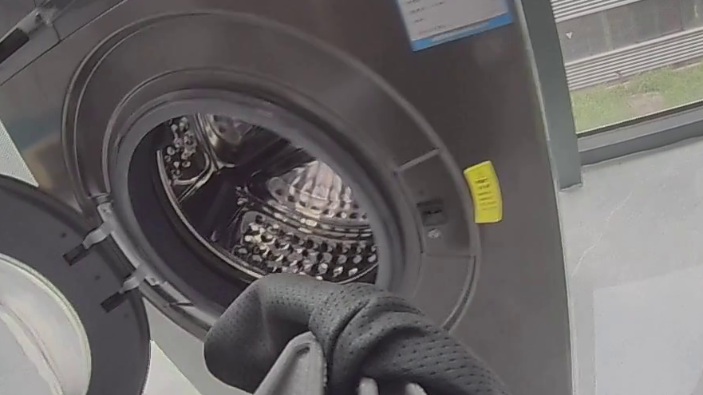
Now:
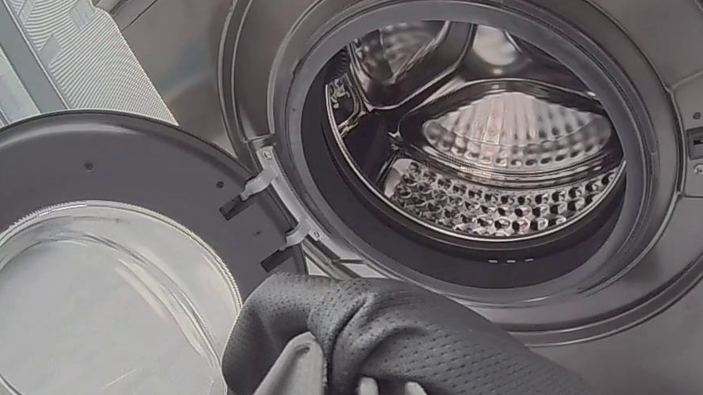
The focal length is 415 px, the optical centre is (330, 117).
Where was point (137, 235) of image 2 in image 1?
out of view
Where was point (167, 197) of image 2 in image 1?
[19, 244]
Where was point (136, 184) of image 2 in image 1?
out of view
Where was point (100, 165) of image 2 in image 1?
out of view
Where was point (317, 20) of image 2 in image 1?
[134, 105]
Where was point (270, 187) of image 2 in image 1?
[109, 238]
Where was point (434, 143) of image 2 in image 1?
[277, 197]
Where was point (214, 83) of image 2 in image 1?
[61, 146]
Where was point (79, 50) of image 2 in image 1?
out of view
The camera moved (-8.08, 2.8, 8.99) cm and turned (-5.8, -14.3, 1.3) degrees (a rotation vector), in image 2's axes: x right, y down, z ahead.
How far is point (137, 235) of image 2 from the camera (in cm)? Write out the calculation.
Match in image 1: out of view, so can't triangulate
Depth by eye ≈ 37.4 cm
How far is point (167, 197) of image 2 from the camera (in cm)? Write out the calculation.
Match in image 1: (19, 244)
Lens distortion: too large to triangulate
Depth by eye ≈ 38.9 cm
